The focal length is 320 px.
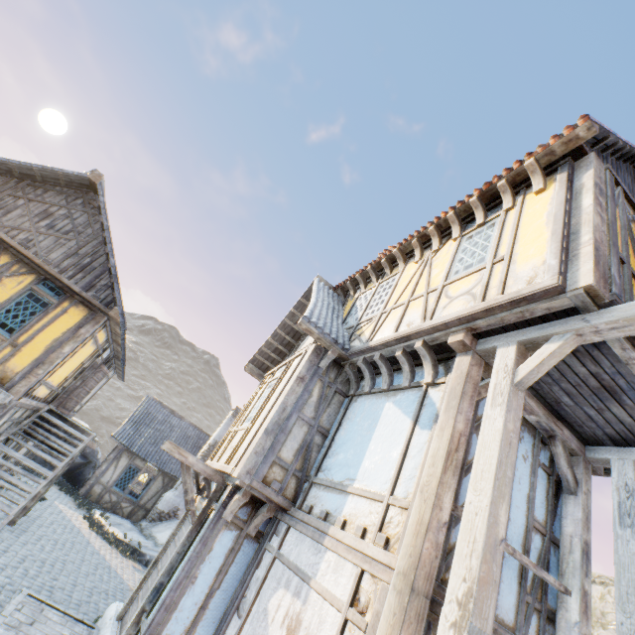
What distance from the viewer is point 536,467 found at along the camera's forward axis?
4891mm

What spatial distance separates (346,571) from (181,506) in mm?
17042

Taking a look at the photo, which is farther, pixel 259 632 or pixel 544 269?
pixel 259 632

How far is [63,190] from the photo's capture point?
31.9ft

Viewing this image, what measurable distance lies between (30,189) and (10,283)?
9.53 feet

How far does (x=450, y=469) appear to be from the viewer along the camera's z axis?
3.56m

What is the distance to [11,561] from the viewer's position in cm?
807

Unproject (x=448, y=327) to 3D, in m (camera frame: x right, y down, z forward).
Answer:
(1.93, 0.15, 4.65)

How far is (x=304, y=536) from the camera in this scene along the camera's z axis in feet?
15.9

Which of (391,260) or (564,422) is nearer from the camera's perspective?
(564,422)

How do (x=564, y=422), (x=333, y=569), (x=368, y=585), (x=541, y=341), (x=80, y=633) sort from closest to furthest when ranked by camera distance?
(x=368, y=585), (x=541, y=341), (x=333, y=569), (x=564, y=422), (x=80, y=633)

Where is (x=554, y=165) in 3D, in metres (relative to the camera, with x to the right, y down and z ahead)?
(3.83, -2.46, 5.14)

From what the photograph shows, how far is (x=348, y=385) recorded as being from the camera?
6.90m

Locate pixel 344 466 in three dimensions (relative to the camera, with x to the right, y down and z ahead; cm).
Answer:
(45, 246, 522)

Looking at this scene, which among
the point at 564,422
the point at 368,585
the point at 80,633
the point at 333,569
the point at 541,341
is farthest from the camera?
the point at 80,633

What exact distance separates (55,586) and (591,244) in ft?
43.7

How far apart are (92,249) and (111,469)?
1369cm

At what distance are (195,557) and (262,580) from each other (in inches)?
48.0

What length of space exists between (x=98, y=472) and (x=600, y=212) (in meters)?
22.4

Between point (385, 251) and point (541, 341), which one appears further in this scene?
point (385, 251)

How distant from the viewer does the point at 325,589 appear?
3.84 meters

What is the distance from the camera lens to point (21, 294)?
869cm

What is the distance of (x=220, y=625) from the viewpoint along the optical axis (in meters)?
4.91
